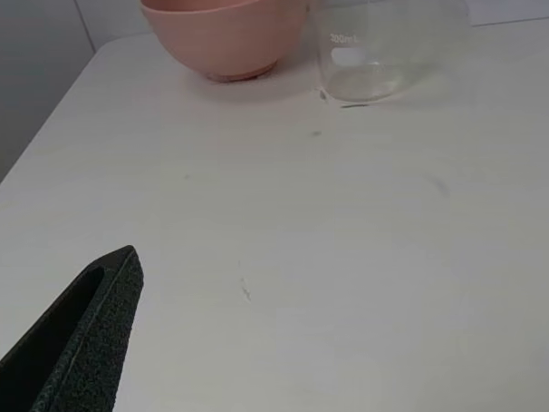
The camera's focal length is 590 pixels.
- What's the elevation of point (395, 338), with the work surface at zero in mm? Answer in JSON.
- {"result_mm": 0}
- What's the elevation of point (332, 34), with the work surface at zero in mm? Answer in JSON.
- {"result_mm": 38}
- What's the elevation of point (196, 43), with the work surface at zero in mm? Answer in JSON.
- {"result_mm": 40}
